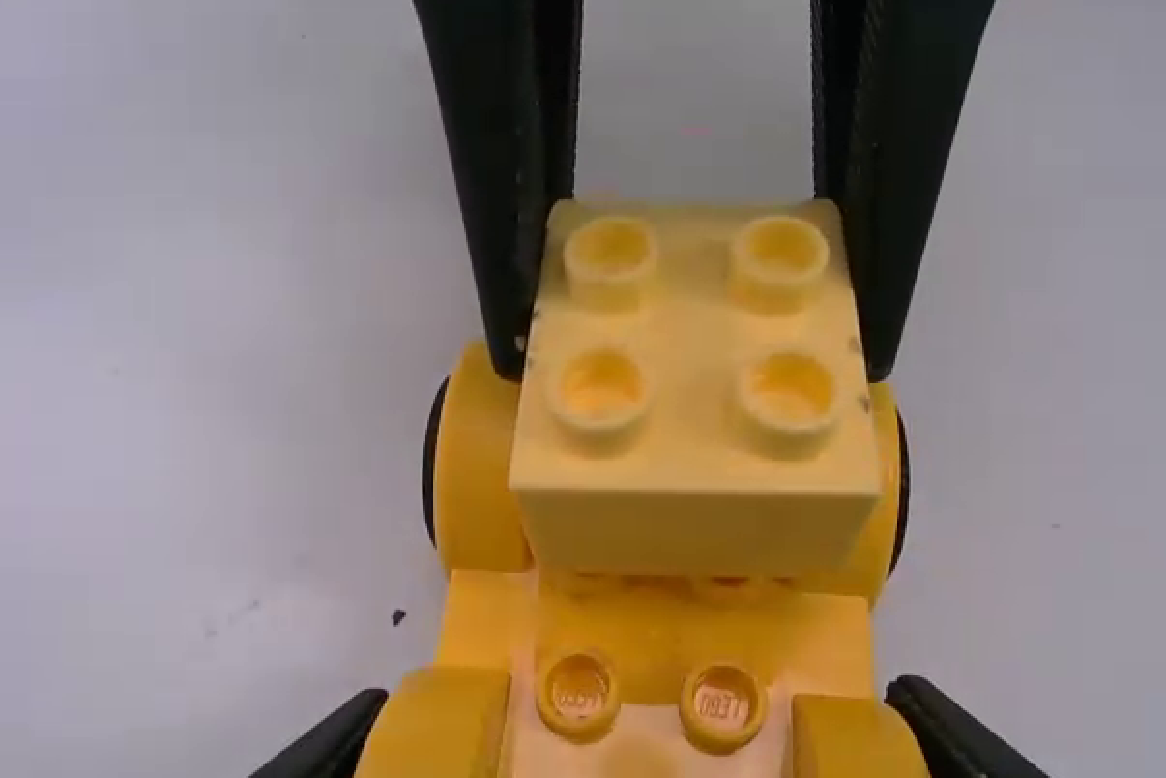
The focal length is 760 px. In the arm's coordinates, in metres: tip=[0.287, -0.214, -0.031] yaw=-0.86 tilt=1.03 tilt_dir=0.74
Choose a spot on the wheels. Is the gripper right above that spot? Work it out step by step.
Wheels: at (903, 494)
Where the gripper would land: (639, 726)
Error right in the image: about 0.034 m
Error up in the image: about 0.023 m
Image right, in the arm's axes = (cos(yaw), sin(yaw)) = (cos(-0.86), sin(-0.86)) = (0.652, -0.758)
Image up, in the arm's axes = (-sin(yaw), cos(yaw)) = (0.758, 0.652)
Move = error right * image right + error up * image up = 0.034 * (0.652, -0.758) + 0.023 * (0.758, 0.652) = (0.040, -0.011) m
Target = tip + move = (0.287, -0.214) + (0.040, -0.011) = (0.327, -0.225) m
Length of the move = sqrt(0.040^2 + (-0.011)^2) = 0.041 m
Lined up (within 0.02 m)? 0.041 >= 0.02, so no
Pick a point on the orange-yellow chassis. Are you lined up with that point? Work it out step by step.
Orange-yellow chassis: at (650, 631)
Where the gripper would land: (639, 726)
Error right in the image: about 0.002 m
Error up in the image: about 0.007 m
Image right, in the arm's axes = (cos(yaw), sin(yaw)) = (cos(-0.86), sin(-0.86)) = (0.652, -0.758)
Image up, in the arm's axes = (-sin(yaw), cos(yaw)) = (0.758, 0.652)
Move = error right * image right + error up * image up = 0.002 * (0.652, -0.758) + 0.007 * (0.758, 0.652) = (0.007, 0.003) m
Target = tip + move = (0.287, -0.214) + (0.007, 0.003) = (0.294, -0.211) m
Length of the move = sqrt(0.007^2 + 0.003^2) = 0.008 m
Lined up (within 0.02 m)? 0.008 < 0.02, so yes
